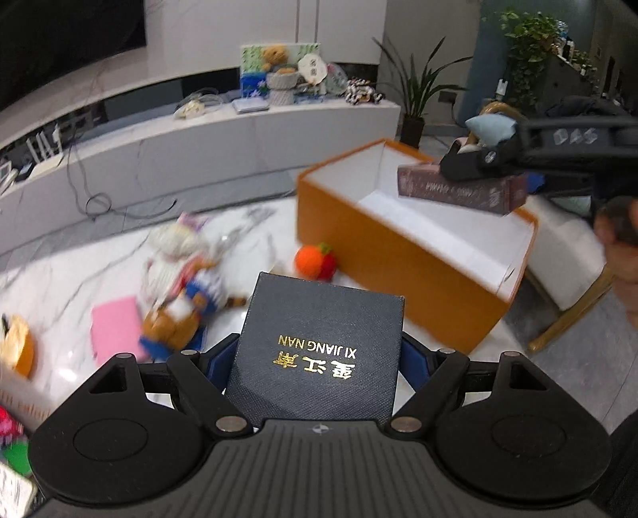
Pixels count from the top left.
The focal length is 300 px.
<question>Find the orange bin and give the pixel.</question>
<answer>(398, 255)</answer>
<question>Find the navy box and give the pixel.</question>
<answer>(319, 350)</answer>
<question>How far does the surface at (364, 193) sit from the surface at (440, 142)? [centimetres] Tell me briefly.</question>
<answer>The surface at (440, 142) and the surface at (364, 193) sit about 167.7 cm from each other.</answer>
<question>How far does the plush toy at (178, 279) lie from the point of view of this shot? [centimetres] Tell me briefly.</question>
<answer>From where the picture was taken, the plush toy at (178, 279) is about 33.5 cm away.</answer>
